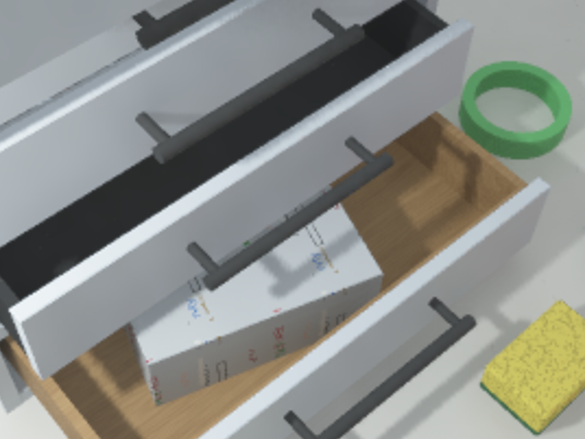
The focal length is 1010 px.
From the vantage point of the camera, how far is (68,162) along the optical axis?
22.81 inches

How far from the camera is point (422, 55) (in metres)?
0.709

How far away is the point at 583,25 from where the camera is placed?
0.992 metres

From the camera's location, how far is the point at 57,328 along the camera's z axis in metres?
0.610

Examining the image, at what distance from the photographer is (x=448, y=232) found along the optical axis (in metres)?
0.823

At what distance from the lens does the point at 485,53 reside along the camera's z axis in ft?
3.170

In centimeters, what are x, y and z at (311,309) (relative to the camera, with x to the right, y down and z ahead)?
(1.3, 6.3, 71.4)

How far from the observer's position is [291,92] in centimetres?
78.5

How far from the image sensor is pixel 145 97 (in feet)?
1.931

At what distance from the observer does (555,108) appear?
2.996 ft

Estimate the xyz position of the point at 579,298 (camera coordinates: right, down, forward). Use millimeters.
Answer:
(229, 63, 808)
